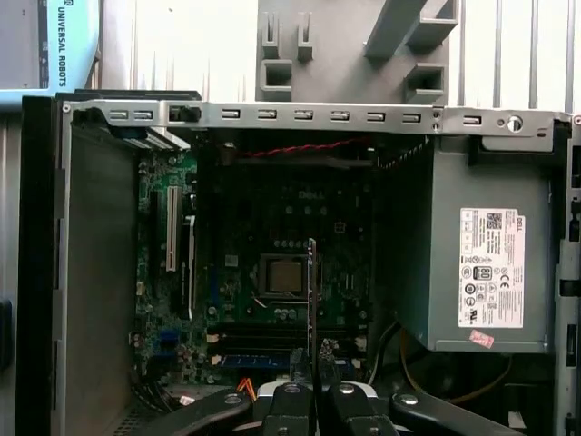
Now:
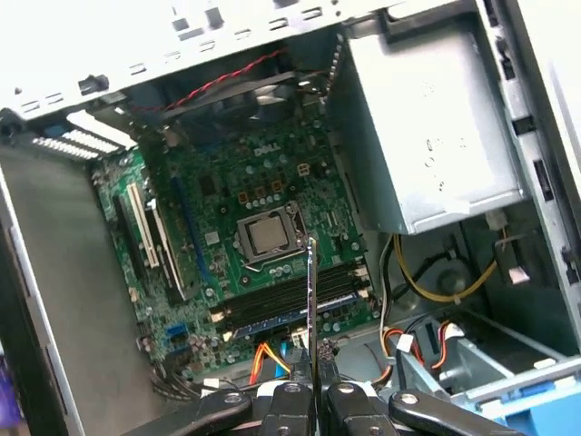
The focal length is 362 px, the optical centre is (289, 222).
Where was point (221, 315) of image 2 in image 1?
[216, 337]
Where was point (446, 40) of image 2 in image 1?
[523, 179]
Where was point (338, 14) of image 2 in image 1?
[434, 126]
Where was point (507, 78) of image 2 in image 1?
[571, 239]
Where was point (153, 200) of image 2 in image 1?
[193, 216]
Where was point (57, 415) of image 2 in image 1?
[46, 411]
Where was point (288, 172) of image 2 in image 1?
[324, 224]
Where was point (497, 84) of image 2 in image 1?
[559, 241]
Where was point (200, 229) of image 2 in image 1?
[222, 248]
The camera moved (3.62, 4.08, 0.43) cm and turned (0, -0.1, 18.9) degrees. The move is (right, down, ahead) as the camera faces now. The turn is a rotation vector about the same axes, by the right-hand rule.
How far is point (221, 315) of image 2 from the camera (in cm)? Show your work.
Same point in image 1: (216, 337)
Lens distortion: small
With the camera's turn undone = (216, 337) rotated by (0, 0.1, -18.9) degrees = (258, 354)
Parallax in y = 354 - 315 = 39 px
Pixels from centre = 354 - 222 = 132 px
Depth = (focal length * move down - pixels from centre * move ahead) / parallax = (362 * 4.08 - 132 * 0.43) / 39 = (1476.96 - 56.76) / 39 = 1420.2 / 39 = 36.4 cm
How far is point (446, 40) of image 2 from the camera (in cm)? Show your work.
Same point in image 1: (523, 179)
Lens distortion: small
With the camera's turn undone = (523, 179) rotated by (0, 0.1, -18.9) degrees = (497, 105)
Parallax in y = 105 - 40 = 65 px
Pixels from centre = 105 - 222 = -117 px
Depth = (focal length * move down - pixels from centre * move ahead) / parallax = (362 * 4.08 - (-117) * 0.43) / 65 = (1476.96 - (-50.31)) / 65 = 1527.27 / 65 = 23.5 cm
